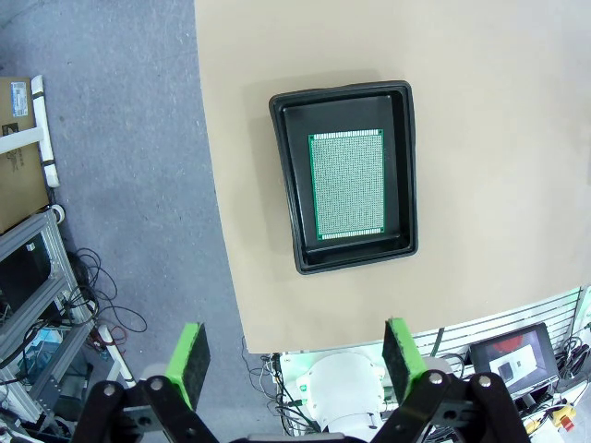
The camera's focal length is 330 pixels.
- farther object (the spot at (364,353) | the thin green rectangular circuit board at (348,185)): the spot at (364,353)
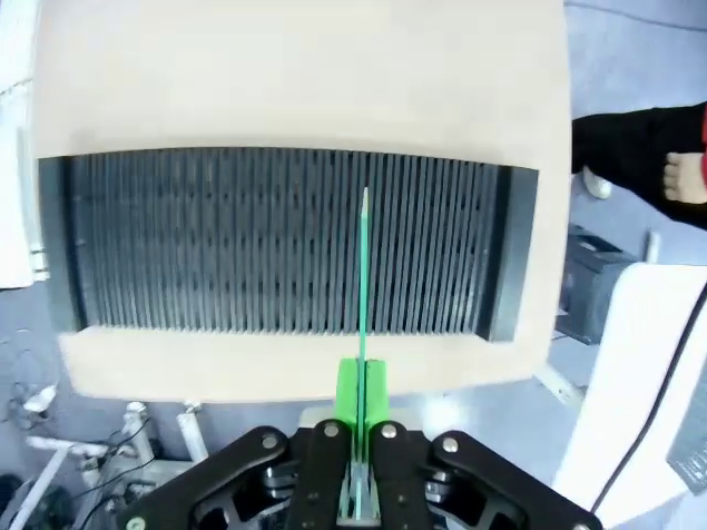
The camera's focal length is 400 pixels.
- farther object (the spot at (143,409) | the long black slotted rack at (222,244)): the spot at (143,409)
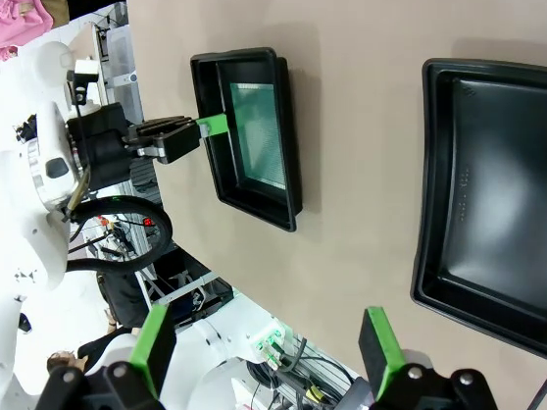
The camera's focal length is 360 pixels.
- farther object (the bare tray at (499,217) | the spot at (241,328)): the spot at (241,328)
